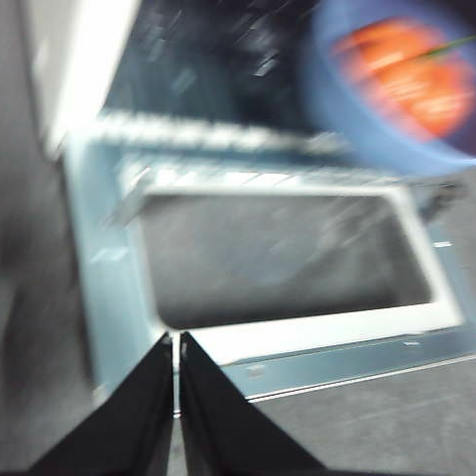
[request] How far apart sideways are the gripper tips and the wide blue bowl at (335, 104), and in what direction? Answer in centimetres. Format: JSON Use signs: + is right.
[reply] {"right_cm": 9.2}
[request] How far in front of the tool tip does the wide blue bowl at (335, 104) sit along the approach axis, ignoring sideways offset? Answer in centimetres. Format: JSON
[reply] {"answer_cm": 17.2}
[request] Camera frame question: should the TCP go up or down to point at the wide blue bowl at (335, 104)? Format: JSON
[reply] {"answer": "up"}
